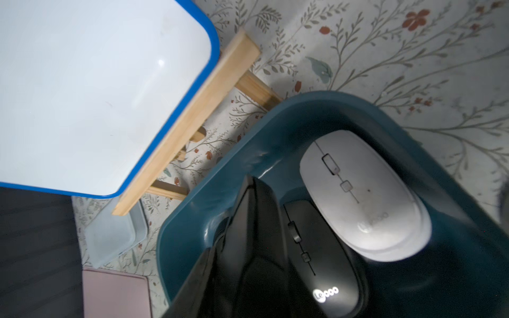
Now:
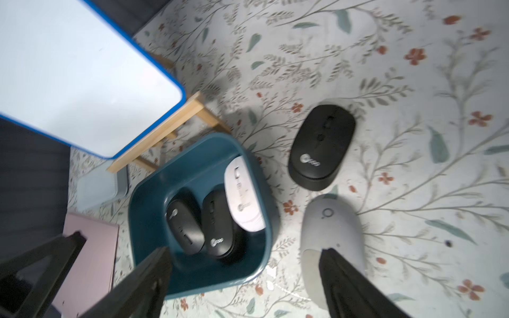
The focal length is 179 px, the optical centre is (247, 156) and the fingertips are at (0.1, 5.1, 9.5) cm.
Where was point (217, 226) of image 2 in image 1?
[318, 266]
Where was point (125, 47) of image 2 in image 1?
out of view
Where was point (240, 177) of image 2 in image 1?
[343, 171]
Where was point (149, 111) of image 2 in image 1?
[163, 89]
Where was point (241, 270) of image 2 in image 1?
out of view
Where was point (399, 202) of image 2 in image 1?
out of view
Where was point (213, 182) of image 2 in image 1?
[280, 190]
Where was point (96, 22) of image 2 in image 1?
out of view
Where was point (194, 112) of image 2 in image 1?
[233, 80]
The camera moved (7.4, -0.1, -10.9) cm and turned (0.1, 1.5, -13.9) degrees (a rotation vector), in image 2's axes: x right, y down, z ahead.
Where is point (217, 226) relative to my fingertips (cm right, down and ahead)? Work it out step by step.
Same point in image 1: (318, 266)
Lens distortion: small
Without the rotation = (318, 266) rotated by (-0.1, -1.5, 13.9) degrees = (285, 279)
Shift in x = 285 - 217 = 68 px
Pixels from centre = 285 - 247 = 38 px
Depth = (focal length × move right - pixels from centre × move ahead) / shift = (179 × 7.4 - 38 × (-10.9)) / 68 = (1324.6 - (-414.2)) / 68 = 1738.8 / 68 = 25.6 cm
Right of the camera ≈ -4.3 cm
Down from the camera ≈ 9.4 cm
From the fingertips = (right, down, depth) - fingertips = (-4.3, 9.4, 25.6) - (0.1, 5.1, 9.5) = (-4.4, 4.3, 16.1) cm
Between the fingers? no
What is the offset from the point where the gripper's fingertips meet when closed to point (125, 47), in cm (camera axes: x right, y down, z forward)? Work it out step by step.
Same point in image 1: out of view, so can't triangulate
Depth ≈ 17.8 cm
Right of the camera ≈ -12.2 cm
Down from the camera ≈ -10.2 cm
From the fingertips = (right, down, depth) - fingertips = (-12.2, -10.2, 17.8) - (0.1, 5.1, 9.5) = (-12.3, -15.3, 8.3) cm
Between the fingers? no
